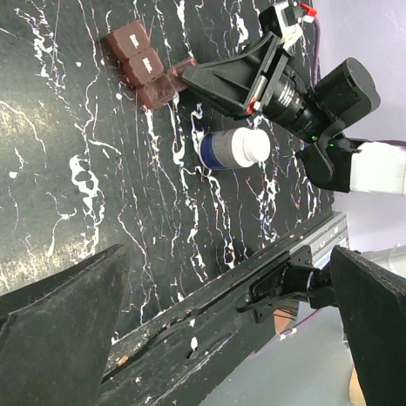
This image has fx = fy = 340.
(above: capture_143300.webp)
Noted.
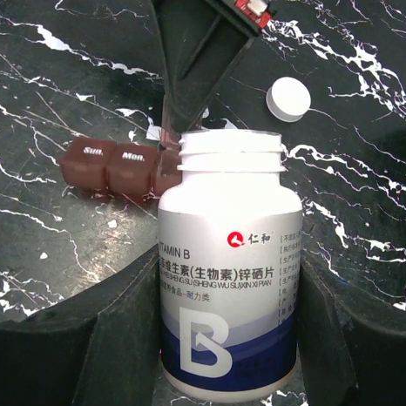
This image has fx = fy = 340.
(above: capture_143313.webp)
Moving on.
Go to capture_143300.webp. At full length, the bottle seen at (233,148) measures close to 0.09 metres.
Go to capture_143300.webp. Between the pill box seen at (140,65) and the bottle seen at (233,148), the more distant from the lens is the bottle.
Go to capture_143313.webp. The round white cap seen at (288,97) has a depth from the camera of 0.30 metres.
